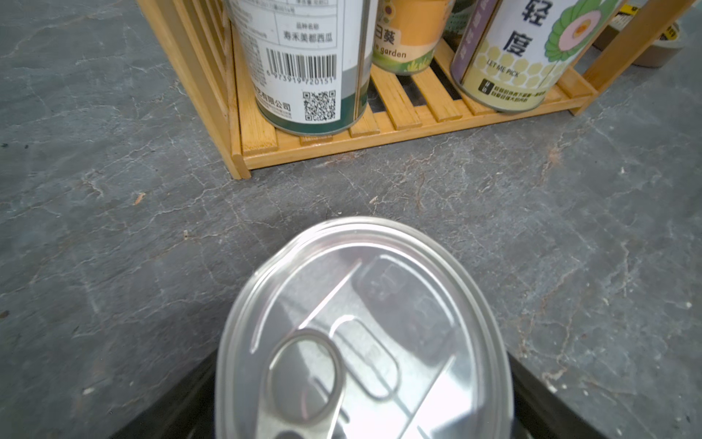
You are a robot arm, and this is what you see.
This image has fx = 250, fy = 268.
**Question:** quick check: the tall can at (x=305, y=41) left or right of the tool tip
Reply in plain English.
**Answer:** With respect to the fingers, the tall can at (x=305, y=41) is located on the left.

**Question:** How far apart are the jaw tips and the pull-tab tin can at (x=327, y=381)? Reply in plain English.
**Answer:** The separation between the fingertips and the pull-tab tin can at (x=327, y=381) measures 3.1cm.

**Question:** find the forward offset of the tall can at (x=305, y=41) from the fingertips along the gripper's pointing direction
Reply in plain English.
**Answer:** Looking down the gripper's axis, the fingertips are behind the tall can at (x=305, y=41) by 6.2cm.

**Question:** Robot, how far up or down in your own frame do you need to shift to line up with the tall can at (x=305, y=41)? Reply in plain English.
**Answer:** On the wrist cam picture, the tall can at (x=305, y=41) is away from where the fingers aim, vertically, by 10.2cm up.

